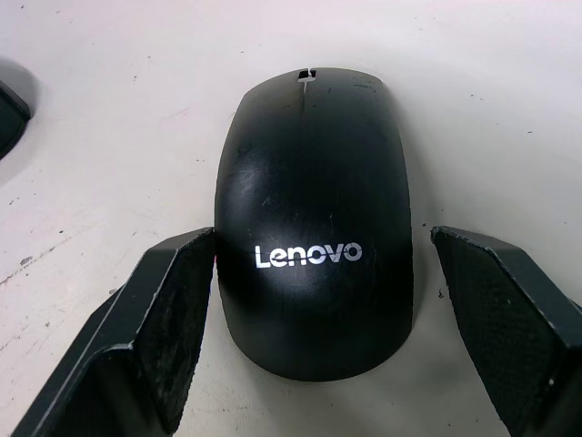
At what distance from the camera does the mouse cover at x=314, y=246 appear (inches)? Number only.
3.4
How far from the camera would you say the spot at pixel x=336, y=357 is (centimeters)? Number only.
8.5
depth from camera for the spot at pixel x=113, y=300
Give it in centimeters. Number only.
6.2
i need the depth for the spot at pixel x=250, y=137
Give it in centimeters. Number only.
10.8
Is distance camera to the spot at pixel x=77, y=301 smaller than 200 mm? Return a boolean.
true
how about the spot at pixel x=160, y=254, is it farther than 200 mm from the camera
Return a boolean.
false
